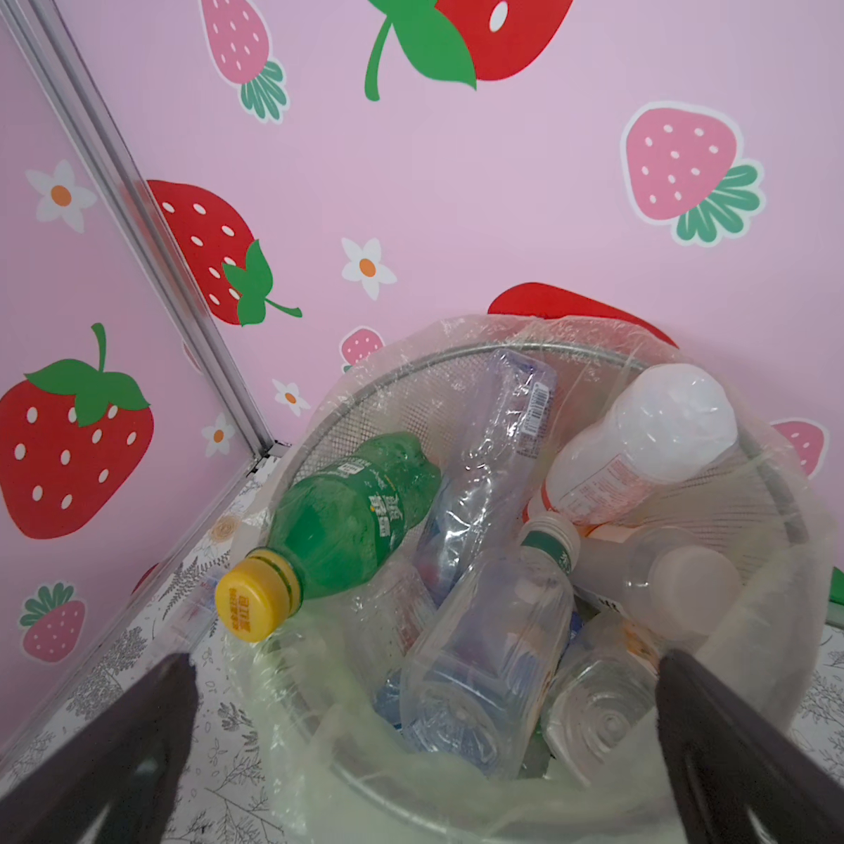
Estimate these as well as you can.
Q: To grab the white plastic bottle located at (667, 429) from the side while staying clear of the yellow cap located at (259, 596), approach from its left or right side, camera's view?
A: right
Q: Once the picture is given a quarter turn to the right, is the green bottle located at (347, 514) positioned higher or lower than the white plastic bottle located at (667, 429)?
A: higher
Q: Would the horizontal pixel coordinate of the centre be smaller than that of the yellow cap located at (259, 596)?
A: no
